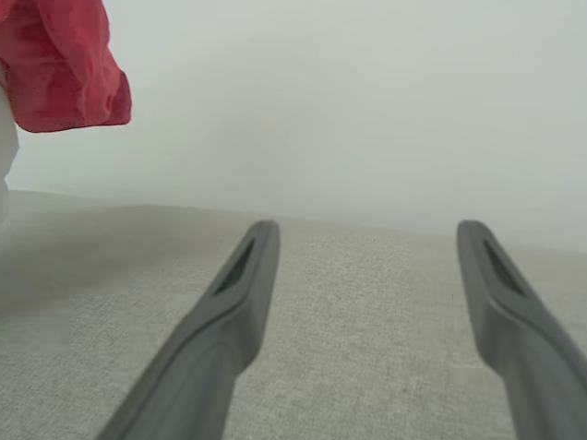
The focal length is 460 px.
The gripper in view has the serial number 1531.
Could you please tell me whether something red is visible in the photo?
Yes, there is something red at the upper left.
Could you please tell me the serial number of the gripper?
Serial number 1531
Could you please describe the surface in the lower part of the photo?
It is a flat, greyish surface with a fine, speckled texture.
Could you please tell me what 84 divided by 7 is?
It is 12
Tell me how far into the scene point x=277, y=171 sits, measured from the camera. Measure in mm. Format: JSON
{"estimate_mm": 623}
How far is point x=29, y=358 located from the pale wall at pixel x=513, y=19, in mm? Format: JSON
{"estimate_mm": 494}
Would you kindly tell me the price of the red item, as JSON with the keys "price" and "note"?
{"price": null, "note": "The price can't be told from the photo."}
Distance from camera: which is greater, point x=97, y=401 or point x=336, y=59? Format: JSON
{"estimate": "point x=336, y=59"}
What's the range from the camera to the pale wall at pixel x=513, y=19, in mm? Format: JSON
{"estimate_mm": 428}
